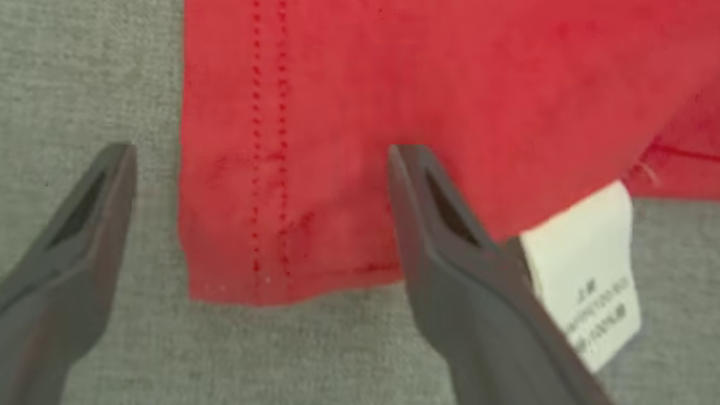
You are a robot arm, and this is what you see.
Q1. What's the camera's distance to the white care label near (588, 271), in mm? Digits only.
A1. 124

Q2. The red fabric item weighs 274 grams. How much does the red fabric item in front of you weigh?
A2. 274 grams

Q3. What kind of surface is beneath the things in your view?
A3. A grey, woven-looking surface

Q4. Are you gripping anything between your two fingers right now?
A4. No, my fingers are open and not gripping anything, though one is over or against the red fabric.

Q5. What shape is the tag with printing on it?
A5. It is roughly rectangular.

